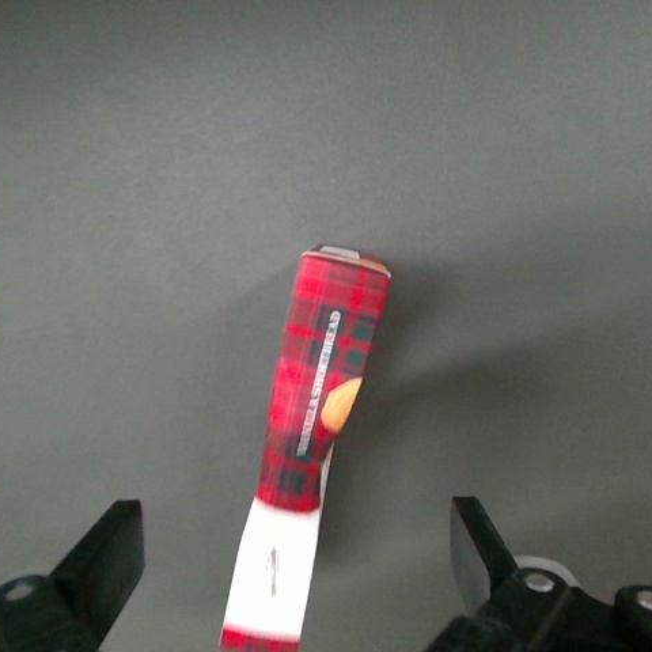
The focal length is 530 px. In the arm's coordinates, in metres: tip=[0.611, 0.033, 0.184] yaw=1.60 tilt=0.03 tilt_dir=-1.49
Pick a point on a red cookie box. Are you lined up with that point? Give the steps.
Red cookie box: at (311, 435)
Spot straight below the gripper: (309, 421)
Offset right in the image ≈ 0.001 m
Offset up in the image ≈ -0.007 m
Image right, in the arm's axes = (cos(yaw), sin(yaw)) = (cos(1.60), sin(1.60)) = (-0.029, 1.000)
Image up, in the arm's axes = (-sin(yaw), cos(yaw)) = (-1.000, -0.029)
Move = offset right × image right + offset up × image up = 0.001 × (-0.029, 1.000) + (-0.007) × (-1.000, -0.029) = (0.007, 0.001) m
Target = tip + move = (0.611, 0.033) + (0.007, 0.001) = (0.618, 0.034) m
Distance to move = √(0.007² + 0.001²) = 0.007 m
Lined up (within 0.02 m)? 0.007 < 0.02, so yes
